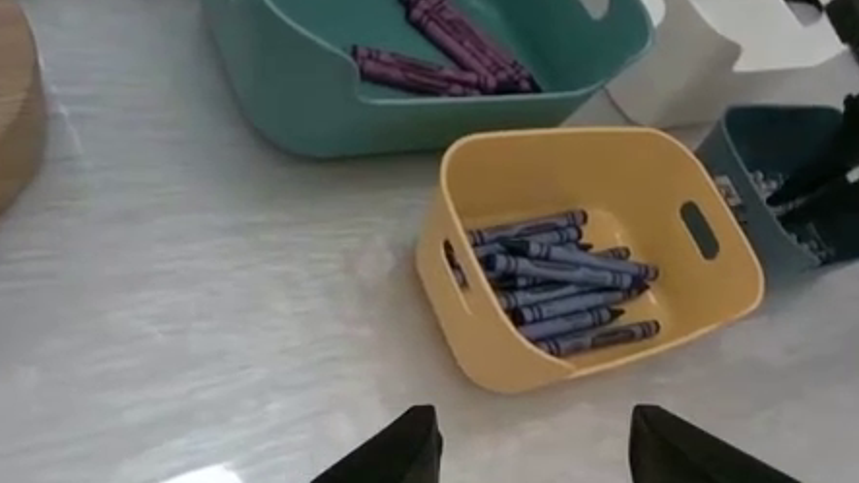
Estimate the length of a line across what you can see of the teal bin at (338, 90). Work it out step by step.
Real span ~ 20.1 cm
Edge pixels: (223, 65), (629, 65)
Span in pixels = 629 - 223 = 406 px
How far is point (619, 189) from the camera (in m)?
0.340
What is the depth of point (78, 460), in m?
0.203
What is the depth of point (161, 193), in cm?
25.5
